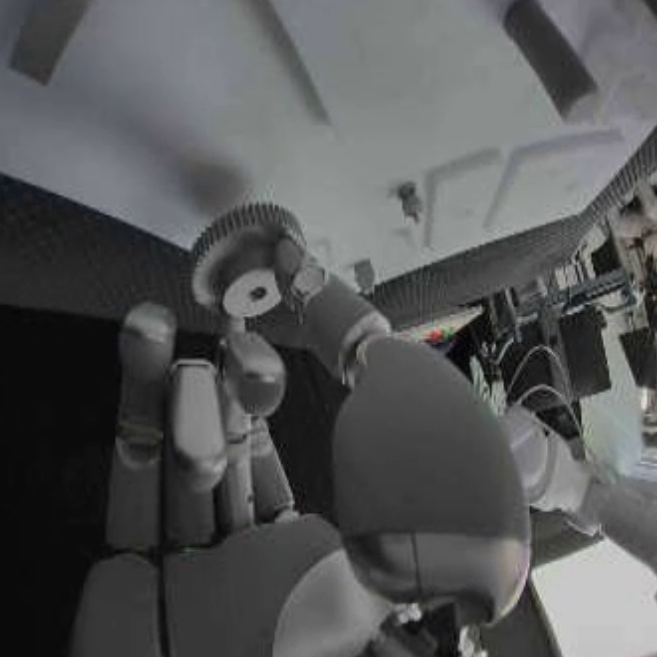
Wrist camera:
Of the two, the spot at pixel (176, 154) and the board at (227, 66), the farther is the spot at pixel (176, 154).
The camera is separated from the spot at pixel (186, 192) by 11.7 cm.
The estimated depth of the spot at pixel (433, 210) from the camera is 19.4 cm.
For the spot at pixel (413, 156) versus the spot at pixel (329, 62), closer to the camera is the spot at pixel (329, 62).
The distance from the camera to the spot at pixel (285, 110) is 9.8 cm.
The range from the camera to the spot at pixel (299, 188) is 14.5 cm.
The direct distance between the spot at pixel (413, 156) and the board at (227, 66) works out to 10.7 cm.
